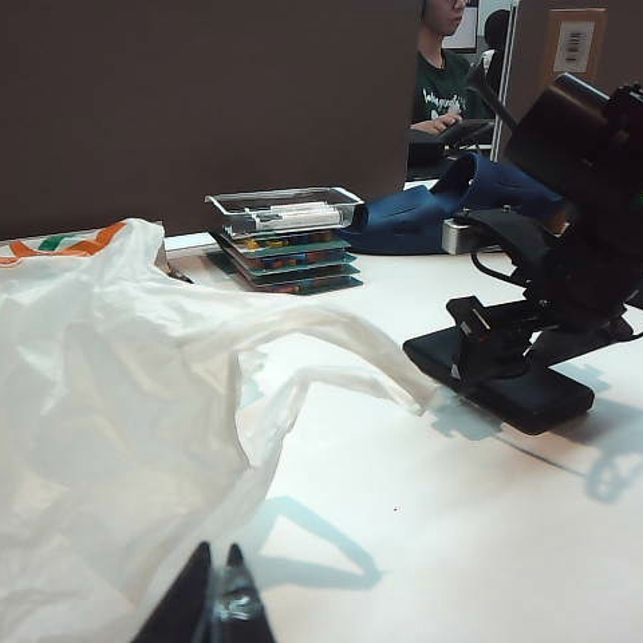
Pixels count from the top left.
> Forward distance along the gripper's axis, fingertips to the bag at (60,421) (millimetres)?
139 millimetres
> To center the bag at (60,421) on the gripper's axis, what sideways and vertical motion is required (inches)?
3.3 inches to the left / 3.2 inches down
